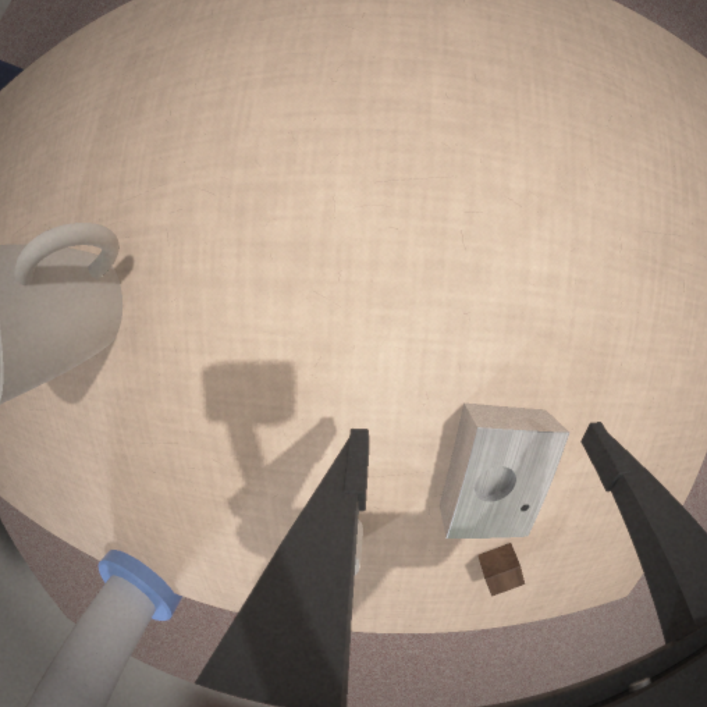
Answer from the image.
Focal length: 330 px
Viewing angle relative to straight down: 15°
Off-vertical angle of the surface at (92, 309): 6°
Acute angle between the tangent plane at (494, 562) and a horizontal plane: 90°
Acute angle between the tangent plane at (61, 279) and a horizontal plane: 87°
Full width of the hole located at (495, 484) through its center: 0.02 m
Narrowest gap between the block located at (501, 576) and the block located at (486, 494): 0.03 m
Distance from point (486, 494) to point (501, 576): 0.07 m
